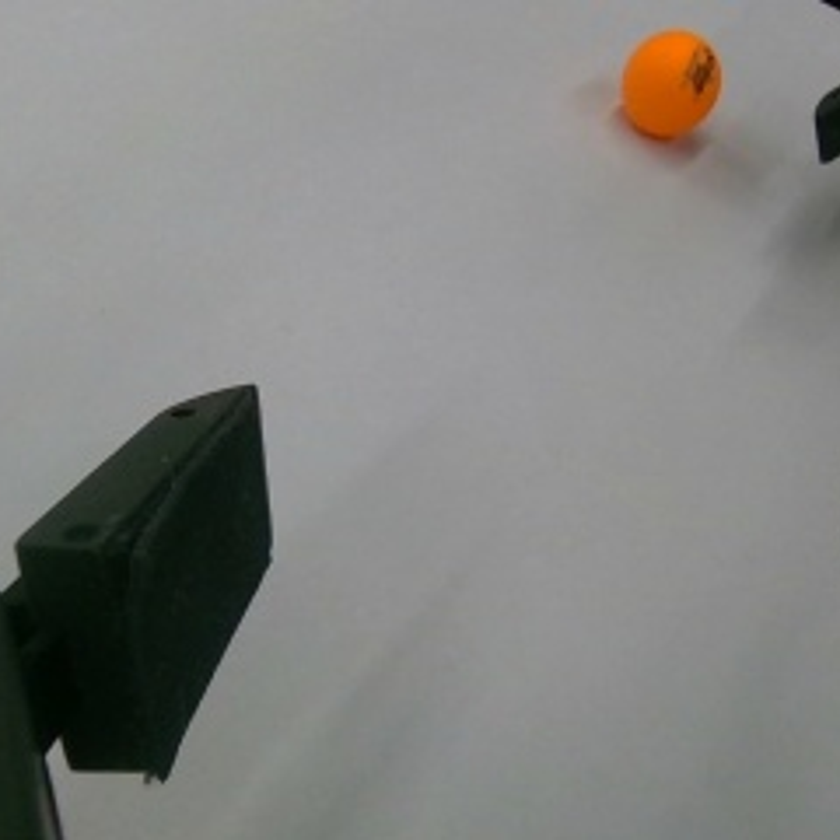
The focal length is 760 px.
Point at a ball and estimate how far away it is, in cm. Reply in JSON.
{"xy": [670, 78], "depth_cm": 29.4}
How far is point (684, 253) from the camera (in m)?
0.28
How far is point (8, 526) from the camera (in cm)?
17.4
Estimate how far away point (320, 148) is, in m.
0.27
